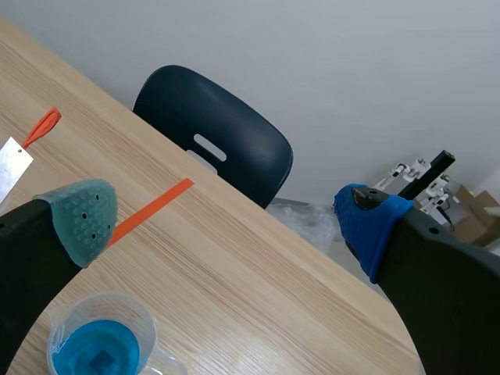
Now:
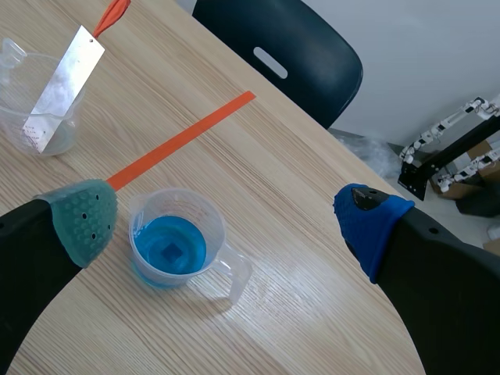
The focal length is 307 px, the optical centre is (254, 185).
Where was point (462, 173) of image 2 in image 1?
hidden
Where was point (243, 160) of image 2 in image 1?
[181, 248]
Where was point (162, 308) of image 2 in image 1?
out of view
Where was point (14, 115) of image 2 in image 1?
out of view
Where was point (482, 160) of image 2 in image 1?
hidden
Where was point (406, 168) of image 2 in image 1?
hidden
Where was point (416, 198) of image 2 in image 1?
hidden
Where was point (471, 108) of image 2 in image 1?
[397, 173]
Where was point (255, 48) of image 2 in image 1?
[195, 135]
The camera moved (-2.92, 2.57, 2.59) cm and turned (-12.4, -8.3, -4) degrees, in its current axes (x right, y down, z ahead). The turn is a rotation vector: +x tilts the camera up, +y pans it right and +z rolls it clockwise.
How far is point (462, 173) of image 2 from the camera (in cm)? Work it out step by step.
Match in image 1: hidden, so can't triangulate
Depth by eye: about 172.9 cm
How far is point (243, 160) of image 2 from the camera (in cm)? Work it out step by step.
Match in image 1: (181, 248)
Lens distortion: small
With the camera's turn undone = (181, 248) rotated by (12.4, 8.3, 4) degrees = (226, 176)
Parallax in x = 226 - 243 = -17 px
Pixels from centre = 226 - 254 = -28 px
Depth = (focal length * move right - pixels from centre * move ahead) / parallax = (307 * (-2.92) - (-28) * 2.59) / (-17) = (-896.44 - (-72.52)) / (-17) = -823.92 / (-17) = 48.5 cm
